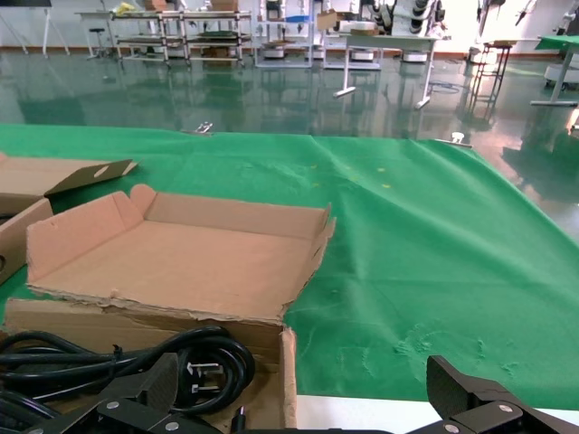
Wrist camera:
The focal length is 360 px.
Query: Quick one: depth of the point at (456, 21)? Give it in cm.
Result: 402.9
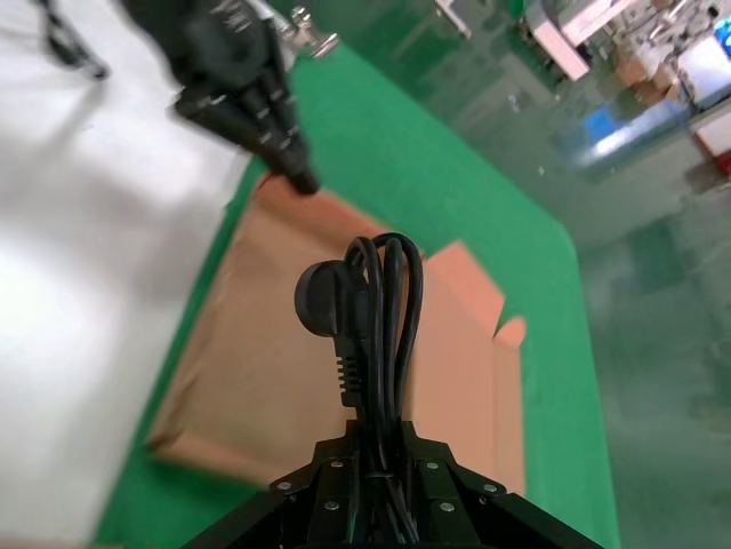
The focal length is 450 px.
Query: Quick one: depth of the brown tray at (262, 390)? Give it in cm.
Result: 36.2
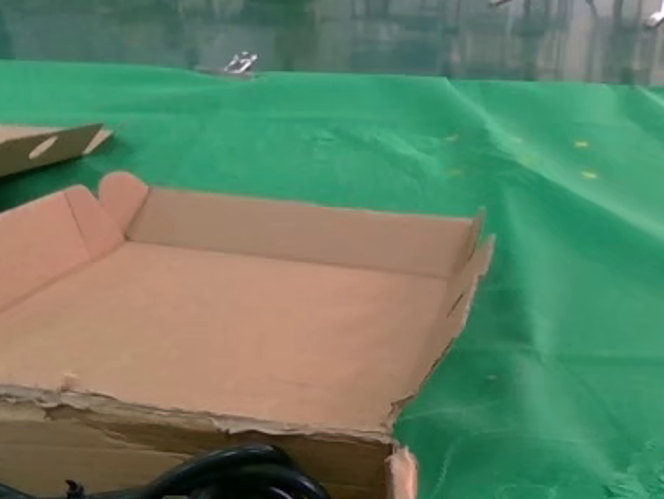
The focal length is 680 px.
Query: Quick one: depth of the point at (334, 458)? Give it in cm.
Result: 26.7
